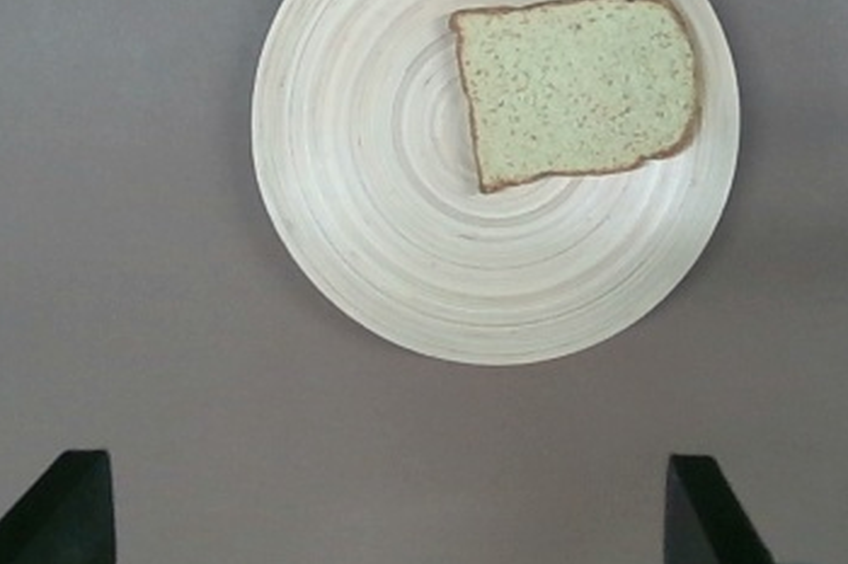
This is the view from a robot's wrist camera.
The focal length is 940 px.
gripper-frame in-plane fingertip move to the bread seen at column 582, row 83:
Right 9 cm; up 7 cm.
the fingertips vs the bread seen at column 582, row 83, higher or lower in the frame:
Lower.
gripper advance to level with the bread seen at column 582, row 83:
42 cm.
